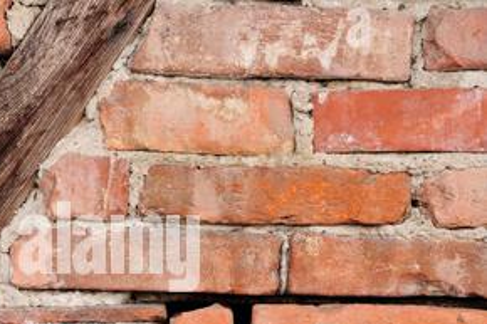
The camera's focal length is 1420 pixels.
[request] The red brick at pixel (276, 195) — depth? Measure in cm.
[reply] about 137.5 cm
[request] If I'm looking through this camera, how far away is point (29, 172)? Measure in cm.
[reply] about 137.6 cm
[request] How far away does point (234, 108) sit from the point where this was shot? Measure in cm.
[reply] about 137.6 cm
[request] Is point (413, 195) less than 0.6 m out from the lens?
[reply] no
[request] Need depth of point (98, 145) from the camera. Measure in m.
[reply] about 1.385 m
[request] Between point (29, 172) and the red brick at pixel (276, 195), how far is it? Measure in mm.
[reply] about 240 mm
